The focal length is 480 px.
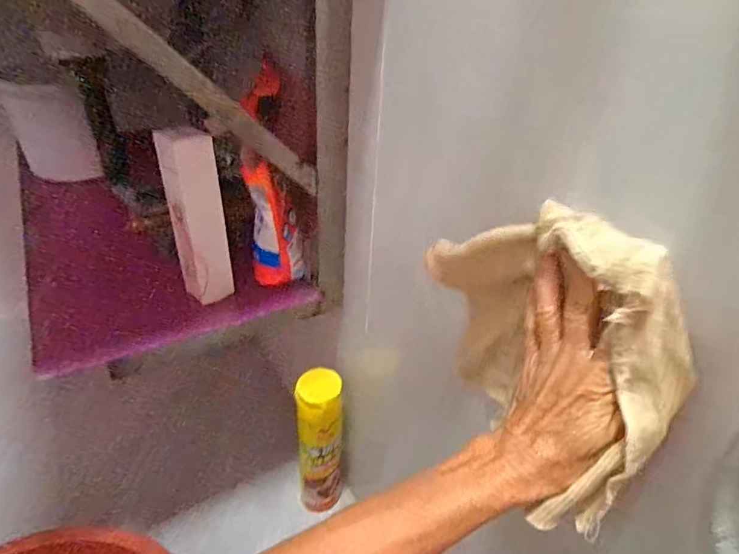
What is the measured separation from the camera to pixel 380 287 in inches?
21.98

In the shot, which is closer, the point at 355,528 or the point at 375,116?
the point at 355,528

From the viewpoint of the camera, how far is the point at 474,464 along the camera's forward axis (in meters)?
0.282

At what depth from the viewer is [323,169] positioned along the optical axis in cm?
53.4

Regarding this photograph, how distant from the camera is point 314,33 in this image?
46.1 centimetres

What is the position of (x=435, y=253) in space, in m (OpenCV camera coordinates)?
(0.048, -0.017, 0.337)

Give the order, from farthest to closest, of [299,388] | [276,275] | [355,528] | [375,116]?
[299,388] → [276,275] → [375,116] → [355,528]

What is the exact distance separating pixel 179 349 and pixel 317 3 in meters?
0.507

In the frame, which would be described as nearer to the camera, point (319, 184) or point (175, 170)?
point (175, 170)

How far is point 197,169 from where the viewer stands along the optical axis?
0.493m

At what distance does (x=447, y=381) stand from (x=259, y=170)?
30.3 centimetres

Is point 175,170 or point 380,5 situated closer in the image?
point 380,5

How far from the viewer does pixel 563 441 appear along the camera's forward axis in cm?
26.5

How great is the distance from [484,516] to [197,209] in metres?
0.408

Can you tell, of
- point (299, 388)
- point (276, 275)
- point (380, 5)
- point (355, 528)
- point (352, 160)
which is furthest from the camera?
point (299, 388)

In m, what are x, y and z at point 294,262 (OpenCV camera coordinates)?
(-0.093, -0.019, 0.604)

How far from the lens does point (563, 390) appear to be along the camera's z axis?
0.275 m

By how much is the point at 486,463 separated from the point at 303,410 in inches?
16.97

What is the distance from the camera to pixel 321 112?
0.501m

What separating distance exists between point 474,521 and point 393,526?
0.047 meters

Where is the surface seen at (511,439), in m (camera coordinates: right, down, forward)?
(0.086, 0.098, 0.281)

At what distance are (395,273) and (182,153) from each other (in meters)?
0.245

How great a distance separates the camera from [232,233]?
1.836 ft
